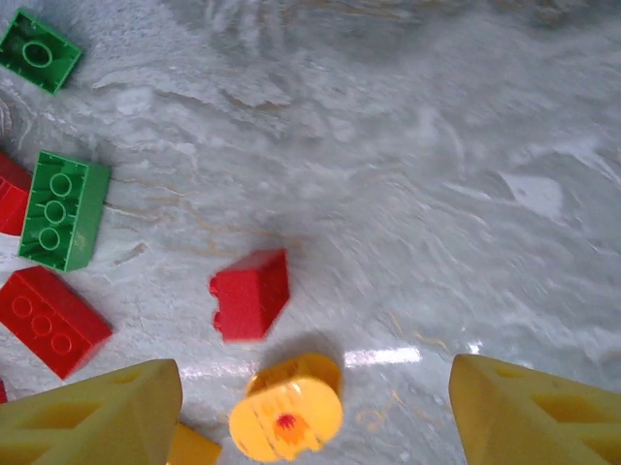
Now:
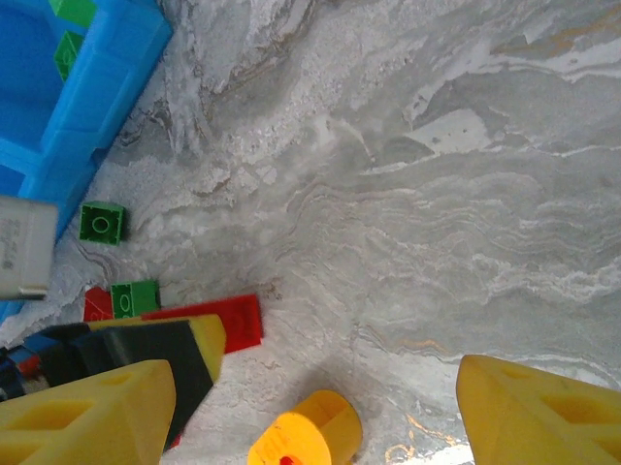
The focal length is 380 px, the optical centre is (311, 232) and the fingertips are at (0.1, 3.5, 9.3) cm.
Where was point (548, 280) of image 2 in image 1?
[545, 327]
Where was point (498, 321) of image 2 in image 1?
[499, 343]
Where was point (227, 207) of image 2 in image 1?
[270, 136]
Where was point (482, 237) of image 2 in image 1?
[518, 281]
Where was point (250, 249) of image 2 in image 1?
[285, 195]
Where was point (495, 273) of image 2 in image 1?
[513, 310]
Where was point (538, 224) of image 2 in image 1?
[559, 288]
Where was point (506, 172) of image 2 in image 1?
[558, 244]
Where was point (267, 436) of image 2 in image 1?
[272, 394]
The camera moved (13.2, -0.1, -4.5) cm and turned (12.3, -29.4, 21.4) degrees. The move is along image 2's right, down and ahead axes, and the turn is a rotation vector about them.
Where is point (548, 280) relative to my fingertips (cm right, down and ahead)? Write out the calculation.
Same point in image 1: (545, 327)
Lens distortion: small
Corrected for the turn = (545, 327) rotated by (-12.3, 29.4, -21.4) degrees = (1120, 298)
Parallax in x = 1120 − 548 = 572 px
Pixels from centre = 1120 − 311 = 809 px
Depth = (focal length × move right − pixels from centre × move ahead) / parallax = (380 × 13.2 − 809 × (-4.5)) / 572 = (5016 − (-3640.5)) / 572 = 8656.5 / 572 = 15.1 cm
Right of the camera = (x − centre x) × depth / focal length = (548 − 311) × 15.1 / 380 = 9.4 cm
Down from the camera = (y − centre y) × depth / focal length = (280 − 232) × 15.1 / 380 = 1.9 cm
From the fingertips = (right, down, depth) − fingertips = (9.4, 1.9, 15.1) − (0.1, 3.5, 9.3) = (9.3, -1.6, 5.8) cm
If I closed now, would that point be between the fingertips? no
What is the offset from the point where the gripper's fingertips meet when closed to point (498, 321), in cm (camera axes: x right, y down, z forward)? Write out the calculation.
Same point in image 1: (499, 343)
Lens distortion: small
Corrected for the turn = (499, 343) rotated by (-12.3, 29.4, -21.4) degrees = (1001, 353)
Parallax in x = 1001 − 498 = 503 px
Pixels from centre = 1001 − 311 = 690 px
Depth = (focal length × move right − pixels from centre × move ahead) / parallax = (380 × 13.2 − 690 × (-4.5)) / 503 = (5016 − (-3105)) / 503 = 8121 / 503 = 16.1 cm
Right of the camera = (x − centre x) × depth / focal length = (498 − 311) × 16.1 / 380 = 7.9 cm
Down from the camera = (y − centre y) × depth / focal length = (321 − 232) × 16.1 / 380 = 3.8 cm
From the fingertips = (right, down, depth) − fingertips = (7.9, 3.8, 16.1) − (0.1, 3.5, 9.3) = (7.8, 0.3, 6.8) cm
If I closed now, would that point be between the fingertips? no
